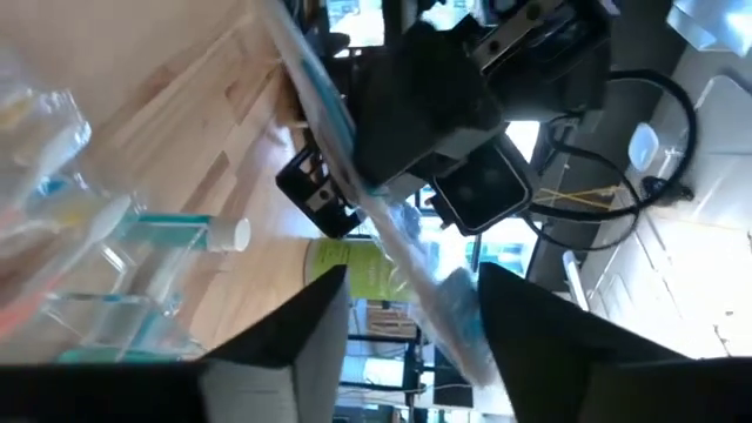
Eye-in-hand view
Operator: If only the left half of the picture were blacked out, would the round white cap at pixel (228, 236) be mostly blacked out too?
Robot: Yes
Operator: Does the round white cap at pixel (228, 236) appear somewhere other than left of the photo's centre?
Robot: No
